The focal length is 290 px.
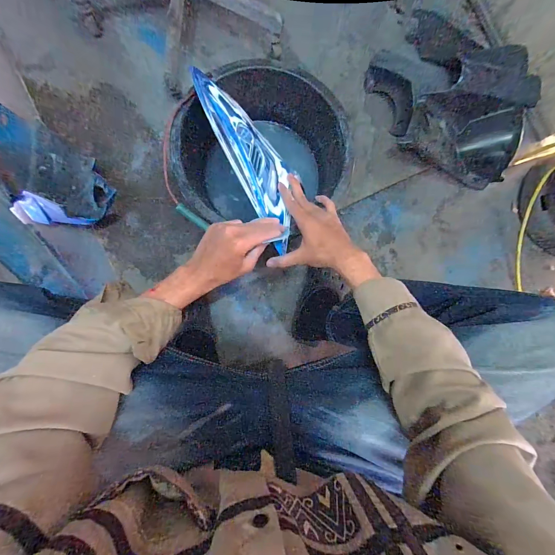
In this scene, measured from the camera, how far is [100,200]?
72.4cm

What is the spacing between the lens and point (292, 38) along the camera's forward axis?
32.54 inches

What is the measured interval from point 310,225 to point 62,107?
0.781 m

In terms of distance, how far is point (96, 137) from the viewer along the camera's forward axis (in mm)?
776

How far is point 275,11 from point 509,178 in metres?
0.765

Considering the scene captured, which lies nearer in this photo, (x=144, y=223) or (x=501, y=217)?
(x=144, y=223)

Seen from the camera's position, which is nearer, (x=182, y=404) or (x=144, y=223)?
(x=182, y=404)

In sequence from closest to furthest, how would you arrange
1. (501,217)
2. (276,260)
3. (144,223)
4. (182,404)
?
(182,404) → (276,260) → (144,223) → (501,217)

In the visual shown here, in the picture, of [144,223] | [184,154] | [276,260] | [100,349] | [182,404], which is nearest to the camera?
[100,349]

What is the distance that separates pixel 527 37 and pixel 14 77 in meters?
1.377

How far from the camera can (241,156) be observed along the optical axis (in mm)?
487

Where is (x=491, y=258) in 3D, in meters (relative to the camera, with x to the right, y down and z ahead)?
(0.612, -0.052, 0.842)

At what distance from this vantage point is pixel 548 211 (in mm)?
796

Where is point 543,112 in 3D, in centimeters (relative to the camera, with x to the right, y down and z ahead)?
(75.9, -47.1, 85.3)

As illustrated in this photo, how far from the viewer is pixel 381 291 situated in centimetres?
40.9

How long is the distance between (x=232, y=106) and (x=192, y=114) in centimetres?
7.8

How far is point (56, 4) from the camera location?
2.528 ft

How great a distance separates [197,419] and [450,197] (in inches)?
34.13

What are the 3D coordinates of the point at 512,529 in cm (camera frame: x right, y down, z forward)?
(18.3, 19.6, 22.3)

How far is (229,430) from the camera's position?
0.394 meters

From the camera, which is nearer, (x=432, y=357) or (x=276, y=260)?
(x=432, y=357)

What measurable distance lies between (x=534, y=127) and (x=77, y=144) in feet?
4.232

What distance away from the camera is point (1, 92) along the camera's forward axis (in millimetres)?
779
